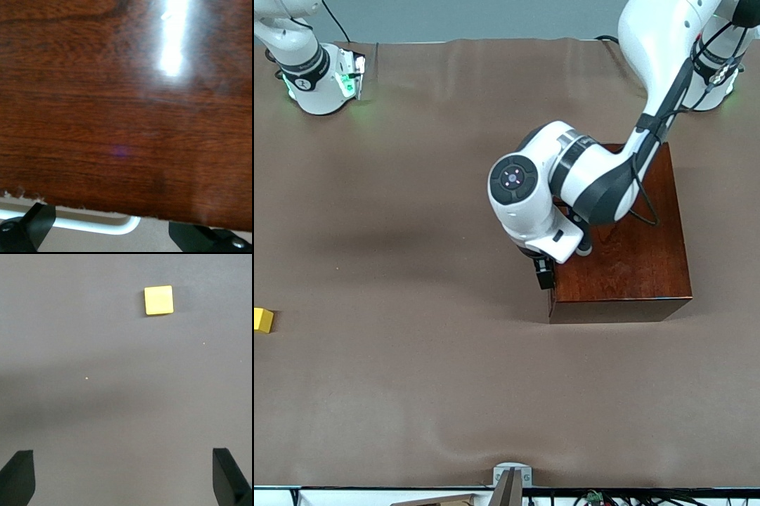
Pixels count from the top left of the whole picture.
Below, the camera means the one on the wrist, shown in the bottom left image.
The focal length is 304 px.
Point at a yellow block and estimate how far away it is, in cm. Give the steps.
Position in the image: (159, 300)
Edges: (143, 301), (173, 299)
Apparent size = sqrt((173 - 143)^2 + (301 - 299)^2) = 30 px
Physical size: about 5.4 cm
Depth = focal length * physical size / apparent size = 304 * 5.4 / 30 = 54.7 cm
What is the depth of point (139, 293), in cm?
59.3
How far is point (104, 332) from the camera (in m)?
0.604
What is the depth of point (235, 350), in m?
0.600
